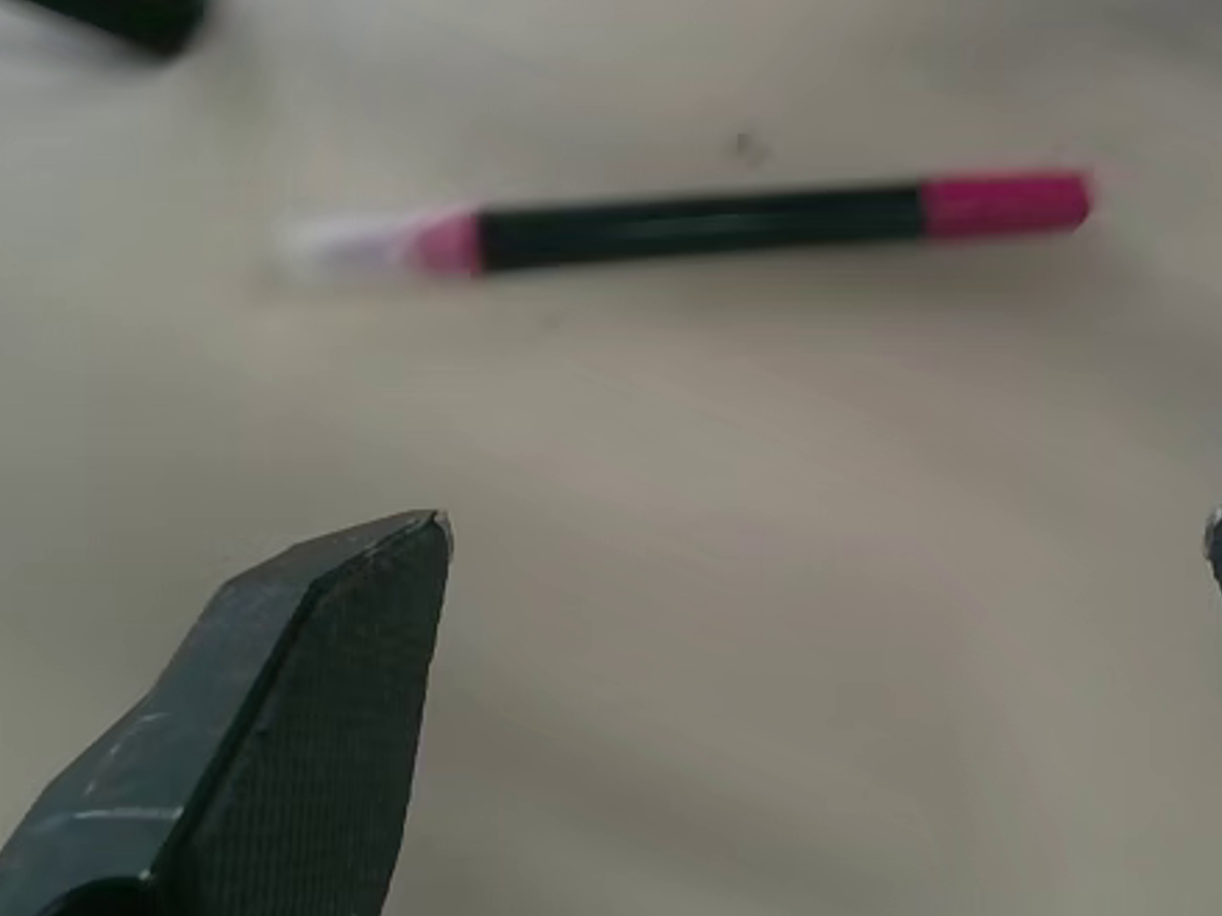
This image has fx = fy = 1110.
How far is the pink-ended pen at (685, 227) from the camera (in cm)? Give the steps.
Real size ~ 13.6 cm
Endpoints: (290, 254), (1090, 201)
Size in the image = sqrt((1090 - 290)**2 + (254 - 201)**2) = 802 px
Distance = focal length * real size / size in the image = 1110 * 13.6 / 802 = 18.8 cm
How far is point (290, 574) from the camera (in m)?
0.08
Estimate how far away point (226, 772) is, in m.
0.06
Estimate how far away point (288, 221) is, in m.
0.19
